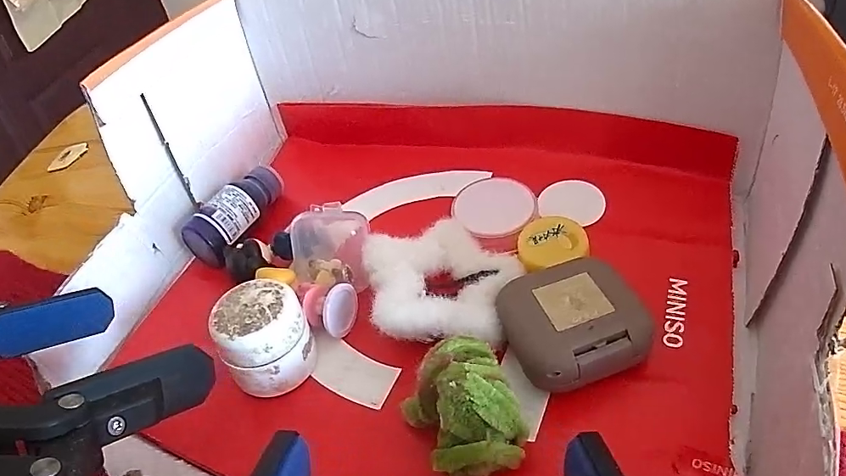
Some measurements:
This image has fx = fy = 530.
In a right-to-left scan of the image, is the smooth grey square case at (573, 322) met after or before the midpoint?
Before

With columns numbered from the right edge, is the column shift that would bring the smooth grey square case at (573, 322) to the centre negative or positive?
Positive

